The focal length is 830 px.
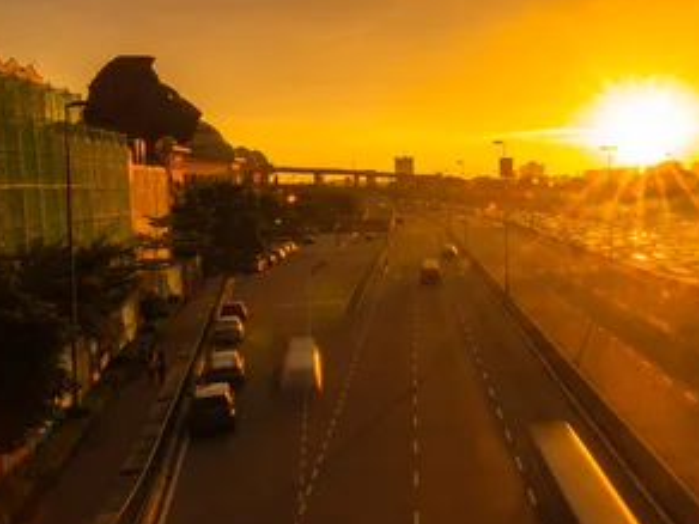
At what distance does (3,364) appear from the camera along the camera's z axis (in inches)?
907

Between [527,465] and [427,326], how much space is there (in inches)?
1140

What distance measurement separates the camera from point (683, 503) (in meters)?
20.5

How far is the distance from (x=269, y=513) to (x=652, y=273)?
198ft

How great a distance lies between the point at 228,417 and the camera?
32652mm

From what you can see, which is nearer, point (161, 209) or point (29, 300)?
point (29, 300)

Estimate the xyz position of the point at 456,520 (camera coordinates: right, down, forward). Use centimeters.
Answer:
(293, 695, 2250)

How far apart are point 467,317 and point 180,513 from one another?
36.6 metres

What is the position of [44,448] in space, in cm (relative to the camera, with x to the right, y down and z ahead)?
(-979, 605, 2890)

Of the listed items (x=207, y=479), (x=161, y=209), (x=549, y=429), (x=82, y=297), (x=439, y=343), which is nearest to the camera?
(x=549, y=429)

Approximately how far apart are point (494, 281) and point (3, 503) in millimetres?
54614

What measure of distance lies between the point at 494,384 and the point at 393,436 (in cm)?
934

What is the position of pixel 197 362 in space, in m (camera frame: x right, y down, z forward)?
(-7.75, 5.21, 45.08)

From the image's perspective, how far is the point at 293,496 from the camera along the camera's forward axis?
25388mm

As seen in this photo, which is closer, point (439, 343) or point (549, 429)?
point (549, 429)

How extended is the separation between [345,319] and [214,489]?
3240 centimetres

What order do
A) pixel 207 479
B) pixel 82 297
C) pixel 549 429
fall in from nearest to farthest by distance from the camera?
pixel 549 429 → pixel 207 479 → pixel 82 297

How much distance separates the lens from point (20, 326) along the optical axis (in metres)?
23.1

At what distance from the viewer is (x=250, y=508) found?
24.7 meters

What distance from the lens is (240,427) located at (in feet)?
110

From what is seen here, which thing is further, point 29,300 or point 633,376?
point 633,376

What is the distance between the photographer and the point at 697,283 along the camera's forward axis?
66.5m

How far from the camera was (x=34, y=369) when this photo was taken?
928 inches
